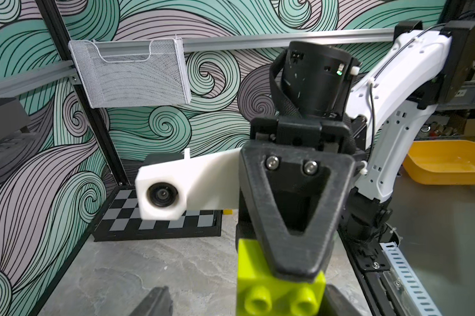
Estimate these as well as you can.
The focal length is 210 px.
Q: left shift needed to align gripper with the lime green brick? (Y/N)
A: N
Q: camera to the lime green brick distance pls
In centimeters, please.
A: 8.2
